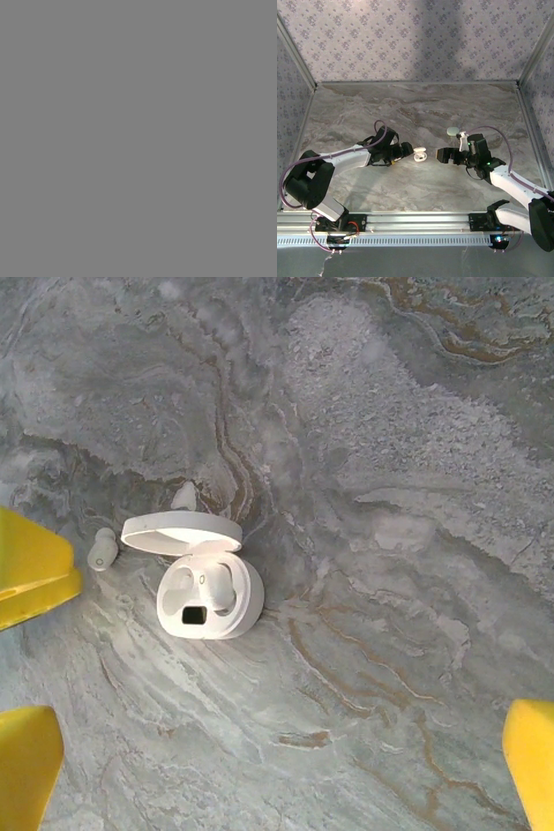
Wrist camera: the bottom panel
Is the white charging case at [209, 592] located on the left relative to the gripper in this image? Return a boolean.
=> True
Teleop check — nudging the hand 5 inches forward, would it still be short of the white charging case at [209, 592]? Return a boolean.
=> False
